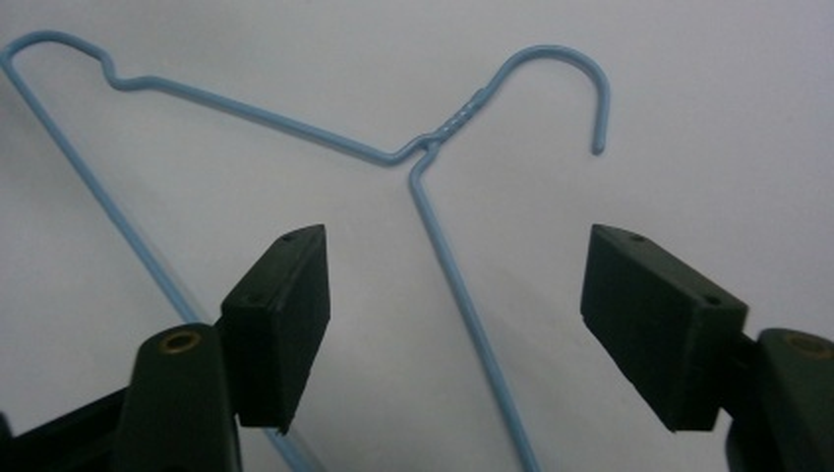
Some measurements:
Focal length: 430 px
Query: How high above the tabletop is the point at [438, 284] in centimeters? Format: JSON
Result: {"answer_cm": 0.0}
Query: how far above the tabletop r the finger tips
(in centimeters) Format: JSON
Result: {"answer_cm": 4.8}
